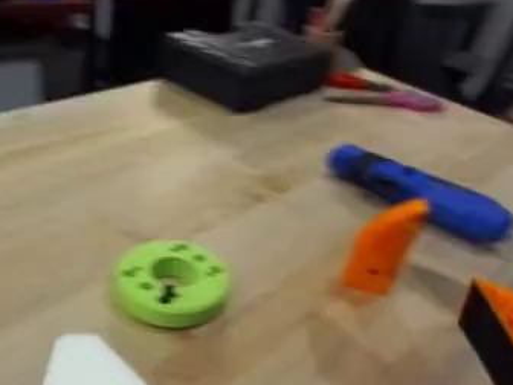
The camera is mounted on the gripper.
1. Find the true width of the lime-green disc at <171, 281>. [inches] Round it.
Approx. 3 in.
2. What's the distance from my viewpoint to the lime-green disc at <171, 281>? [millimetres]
Approx. 441 mm.
